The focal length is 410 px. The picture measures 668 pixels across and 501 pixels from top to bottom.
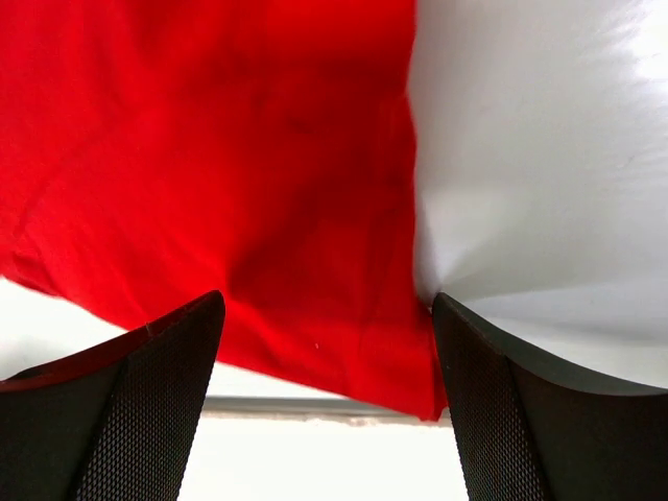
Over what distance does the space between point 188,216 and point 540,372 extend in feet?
0.37

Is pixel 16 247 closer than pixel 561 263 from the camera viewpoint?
No

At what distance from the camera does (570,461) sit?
0.06m

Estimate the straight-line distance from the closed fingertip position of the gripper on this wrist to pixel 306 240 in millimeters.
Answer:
28

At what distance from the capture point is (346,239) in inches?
5.08

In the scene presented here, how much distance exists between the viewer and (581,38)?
0.08m

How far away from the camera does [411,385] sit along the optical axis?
0.568 feet

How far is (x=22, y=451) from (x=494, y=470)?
86 millimetres

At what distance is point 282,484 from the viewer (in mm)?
338

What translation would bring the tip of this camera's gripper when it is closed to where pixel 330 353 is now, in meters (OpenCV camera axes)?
(0.000, 0.025, 0.020)

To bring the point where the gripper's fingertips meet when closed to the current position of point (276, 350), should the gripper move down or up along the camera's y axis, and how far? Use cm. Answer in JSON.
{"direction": "down", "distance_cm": 2.4}

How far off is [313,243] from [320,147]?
35 mm

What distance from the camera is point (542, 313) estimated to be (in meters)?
0.14

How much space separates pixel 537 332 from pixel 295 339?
0.303 feet

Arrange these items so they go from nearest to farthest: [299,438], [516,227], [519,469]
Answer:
[519,469] → [516,227] → [299,438]

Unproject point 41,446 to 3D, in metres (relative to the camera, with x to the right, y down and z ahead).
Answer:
(-0.045, 0.030, 0.061)

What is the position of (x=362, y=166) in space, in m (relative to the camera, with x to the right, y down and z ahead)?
(0.005, -0.022, 0.110)

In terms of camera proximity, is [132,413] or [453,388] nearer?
[132,413]

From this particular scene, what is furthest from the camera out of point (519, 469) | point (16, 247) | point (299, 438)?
point (299, 438)

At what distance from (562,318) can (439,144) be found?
0.08 m

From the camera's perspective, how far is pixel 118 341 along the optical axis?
97mm

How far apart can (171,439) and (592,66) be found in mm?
133

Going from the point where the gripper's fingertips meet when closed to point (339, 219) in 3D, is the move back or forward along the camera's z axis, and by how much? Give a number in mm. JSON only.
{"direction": "back", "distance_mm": 25}

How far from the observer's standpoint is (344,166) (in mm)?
111

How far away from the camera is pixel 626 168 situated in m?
0.10

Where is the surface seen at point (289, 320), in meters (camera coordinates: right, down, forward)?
(-0.021, 0.029, 0.161)

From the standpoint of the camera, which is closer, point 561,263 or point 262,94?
point 262,94
